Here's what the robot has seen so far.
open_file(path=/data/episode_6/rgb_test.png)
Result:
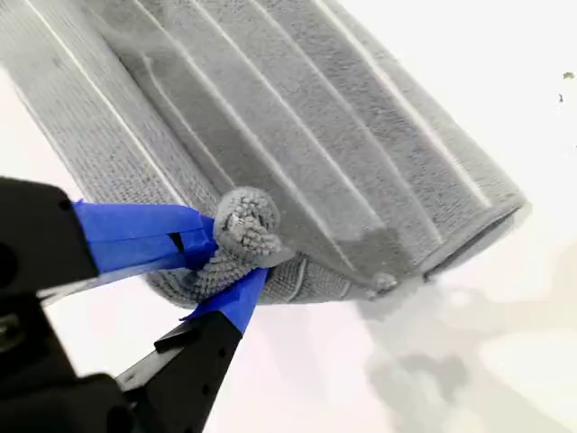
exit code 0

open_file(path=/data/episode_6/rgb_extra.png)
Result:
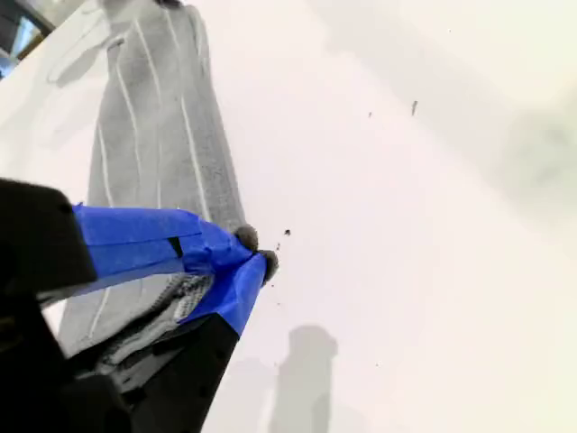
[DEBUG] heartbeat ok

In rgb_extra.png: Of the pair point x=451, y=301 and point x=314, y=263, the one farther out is point x=314, y=263.
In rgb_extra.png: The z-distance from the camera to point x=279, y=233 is 18.5 centimetres.
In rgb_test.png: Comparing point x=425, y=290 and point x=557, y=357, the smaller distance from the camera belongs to point x=557, y=357.
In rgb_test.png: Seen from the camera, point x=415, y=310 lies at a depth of 20.1 centimetres.
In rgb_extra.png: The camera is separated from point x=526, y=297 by 12.7 centimetres.
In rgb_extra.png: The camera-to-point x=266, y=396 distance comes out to 15.6 centimetres.
